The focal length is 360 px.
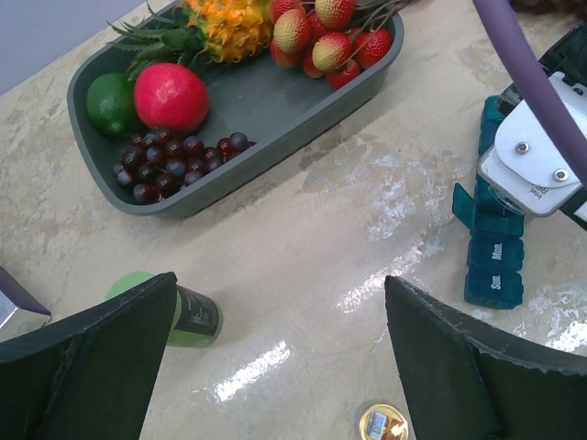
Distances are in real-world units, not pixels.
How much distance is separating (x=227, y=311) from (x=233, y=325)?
0.052 feet

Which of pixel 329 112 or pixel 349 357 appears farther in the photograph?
pixel 329 112

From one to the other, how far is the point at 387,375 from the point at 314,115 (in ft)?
0.786

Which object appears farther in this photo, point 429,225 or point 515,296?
point 429,225

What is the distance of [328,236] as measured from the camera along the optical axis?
35.3 centimetres

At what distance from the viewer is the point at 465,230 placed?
329 mm

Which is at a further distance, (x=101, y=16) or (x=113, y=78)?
(x=101, y=16)

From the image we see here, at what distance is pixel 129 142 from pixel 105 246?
0.410 feet

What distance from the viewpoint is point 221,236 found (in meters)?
0.376

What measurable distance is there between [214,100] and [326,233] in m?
0.228

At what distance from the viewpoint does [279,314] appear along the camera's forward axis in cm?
33.4

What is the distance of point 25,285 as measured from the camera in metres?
0.402

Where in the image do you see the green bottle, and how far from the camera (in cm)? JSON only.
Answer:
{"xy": [199, 315], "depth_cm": 29.7}

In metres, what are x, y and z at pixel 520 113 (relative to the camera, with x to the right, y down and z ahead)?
(0.101, -0.050, 0.161)

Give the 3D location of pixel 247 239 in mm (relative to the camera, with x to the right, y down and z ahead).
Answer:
(-54, 17, 369)

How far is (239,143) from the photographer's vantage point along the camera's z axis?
36.8cm

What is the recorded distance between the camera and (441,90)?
1.273 ft

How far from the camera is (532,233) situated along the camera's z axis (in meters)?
0.316
